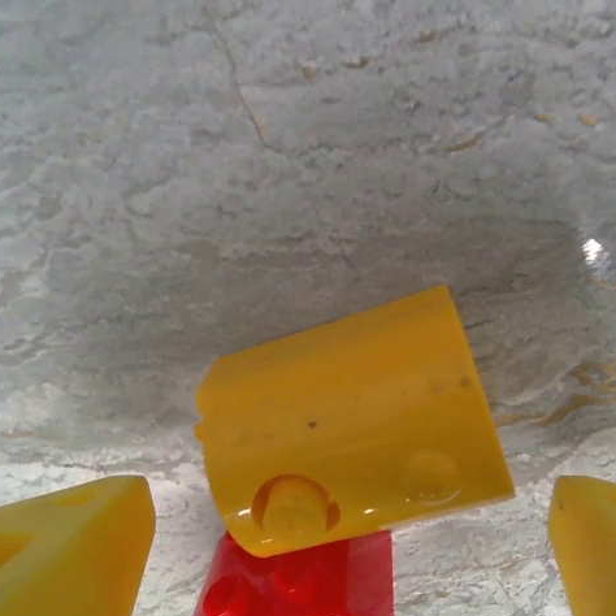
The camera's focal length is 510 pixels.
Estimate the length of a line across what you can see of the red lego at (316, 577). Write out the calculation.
True size ≈ 3.7 cm
Endpoints: (207, 577), (393, 577)
Size in pixels = 393 - 207 = 186 px
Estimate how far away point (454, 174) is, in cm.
8.3
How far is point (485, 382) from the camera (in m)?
0.099
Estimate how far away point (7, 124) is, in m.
0.084
